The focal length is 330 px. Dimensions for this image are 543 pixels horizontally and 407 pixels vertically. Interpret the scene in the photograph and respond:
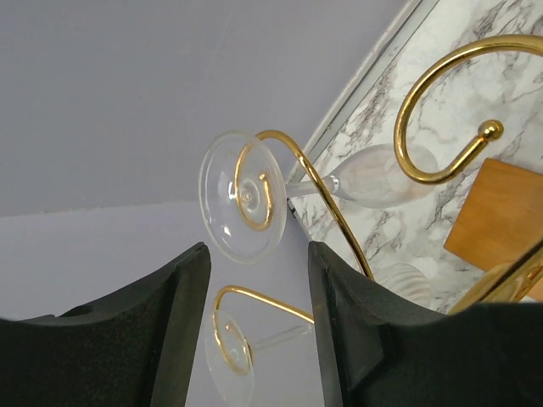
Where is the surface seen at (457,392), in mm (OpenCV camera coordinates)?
(20, 21, 37)

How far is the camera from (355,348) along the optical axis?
0.07 metres

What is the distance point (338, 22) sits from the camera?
1.461 ft

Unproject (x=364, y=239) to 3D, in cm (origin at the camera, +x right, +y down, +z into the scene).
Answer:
(14.6, 5.1, 53.9)

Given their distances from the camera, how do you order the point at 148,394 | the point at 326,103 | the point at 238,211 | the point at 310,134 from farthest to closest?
1. the point at 310,134
2. the point at 326,103
3. the point at 238,211
4. the point at 148,394

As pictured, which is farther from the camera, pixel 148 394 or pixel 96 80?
pixel 96 80

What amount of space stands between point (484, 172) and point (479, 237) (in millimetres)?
75

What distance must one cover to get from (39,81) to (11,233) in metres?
0.22

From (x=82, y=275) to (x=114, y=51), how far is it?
0.29m

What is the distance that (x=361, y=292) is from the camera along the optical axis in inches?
3.43

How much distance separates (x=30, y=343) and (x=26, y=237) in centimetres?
51.2

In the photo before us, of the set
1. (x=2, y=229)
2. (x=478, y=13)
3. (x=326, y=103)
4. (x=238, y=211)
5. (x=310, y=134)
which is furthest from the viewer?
(x=310, y=134)

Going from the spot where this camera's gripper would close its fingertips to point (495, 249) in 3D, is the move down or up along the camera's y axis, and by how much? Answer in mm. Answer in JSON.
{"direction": "down", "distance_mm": 28}

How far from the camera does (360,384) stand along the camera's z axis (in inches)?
2.60

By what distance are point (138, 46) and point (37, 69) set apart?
103mm

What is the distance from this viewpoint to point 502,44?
0.286 feet

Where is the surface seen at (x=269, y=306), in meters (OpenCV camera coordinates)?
(-0.009, 0.165, 0.557)

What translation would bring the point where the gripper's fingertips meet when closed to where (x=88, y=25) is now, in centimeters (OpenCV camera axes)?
(-17.6, -19.8, 17.5)

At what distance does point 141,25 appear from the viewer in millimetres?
345

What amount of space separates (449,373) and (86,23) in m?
0.40

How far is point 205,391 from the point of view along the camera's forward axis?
17.04 inches

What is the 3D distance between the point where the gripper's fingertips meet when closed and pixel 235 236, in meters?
0.04

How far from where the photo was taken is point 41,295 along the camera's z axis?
416 millimetres

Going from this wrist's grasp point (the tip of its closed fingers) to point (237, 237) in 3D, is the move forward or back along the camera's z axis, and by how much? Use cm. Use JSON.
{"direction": "forward", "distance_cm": 3.4}

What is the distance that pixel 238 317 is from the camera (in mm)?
520

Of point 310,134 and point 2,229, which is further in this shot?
point 310,134

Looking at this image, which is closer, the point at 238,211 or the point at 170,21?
the point at 238,211
